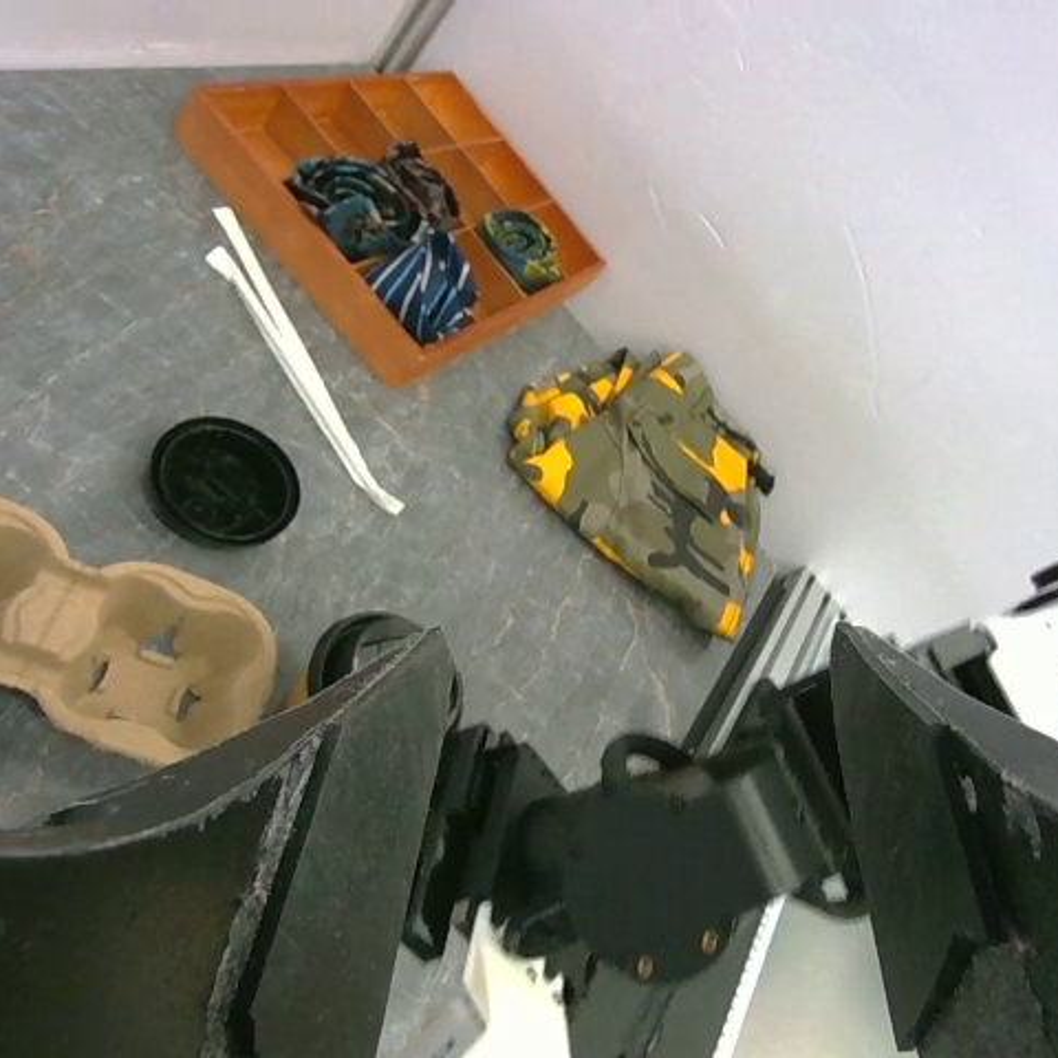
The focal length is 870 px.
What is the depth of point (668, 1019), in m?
0.596
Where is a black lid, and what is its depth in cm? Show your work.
Pixel: (223, 486)
Endpoints: (148, 481), (298, 481)
Size in the image = 298 - 148 = 150 px
True size ~ 8.9 cm
Depth = focal length * true size / size in the image = 870 * 8.9 / 150 = 51.6 cm
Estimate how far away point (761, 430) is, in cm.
97.7
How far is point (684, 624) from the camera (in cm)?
82.3
